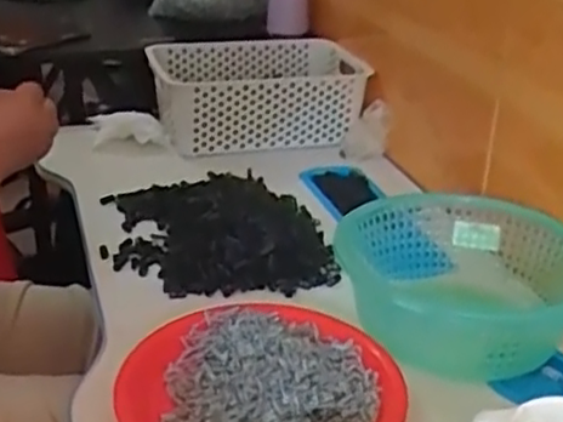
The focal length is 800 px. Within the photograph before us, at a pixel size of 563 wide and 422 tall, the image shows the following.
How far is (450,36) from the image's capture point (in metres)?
1.050

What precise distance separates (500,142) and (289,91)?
0.312 m

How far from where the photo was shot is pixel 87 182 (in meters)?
1.135

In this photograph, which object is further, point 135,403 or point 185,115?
point 185,115

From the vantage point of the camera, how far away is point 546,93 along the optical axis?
0.840 meters

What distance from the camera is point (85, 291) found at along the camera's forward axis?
1.067 meters

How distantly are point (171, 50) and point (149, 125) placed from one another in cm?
12.9

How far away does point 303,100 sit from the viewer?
110.7 cm

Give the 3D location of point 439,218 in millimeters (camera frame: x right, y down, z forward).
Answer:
(166, 8, 836)

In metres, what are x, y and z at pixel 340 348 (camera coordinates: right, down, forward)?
(0.052, 0.121, 0.703)

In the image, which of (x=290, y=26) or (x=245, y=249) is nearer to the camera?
(x=245, y=249)

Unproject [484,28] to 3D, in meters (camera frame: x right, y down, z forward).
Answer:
(0.235, -0.211, 0.923)

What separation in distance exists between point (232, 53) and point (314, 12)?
18.6cm

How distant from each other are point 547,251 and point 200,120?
0.525 m

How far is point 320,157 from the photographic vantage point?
1.146 m

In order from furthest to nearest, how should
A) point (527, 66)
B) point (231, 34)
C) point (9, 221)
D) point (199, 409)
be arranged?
point (9, 221) → point (231, 34) → point (527, 66) → point (199, 409)

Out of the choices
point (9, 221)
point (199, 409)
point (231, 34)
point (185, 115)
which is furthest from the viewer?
point (9, 221)

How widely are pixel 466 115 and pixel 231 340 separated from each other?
21.35 inches

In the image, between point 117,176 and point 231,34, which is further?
point 231,34

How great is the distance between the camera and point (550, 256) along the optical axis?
2.497 feet

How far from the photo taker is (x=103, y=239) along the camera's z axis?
3.004 feet

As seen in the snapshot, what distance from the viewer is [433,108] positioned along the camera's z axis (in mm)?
1141

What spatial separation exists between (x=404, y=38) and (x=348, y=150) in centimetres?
18.1
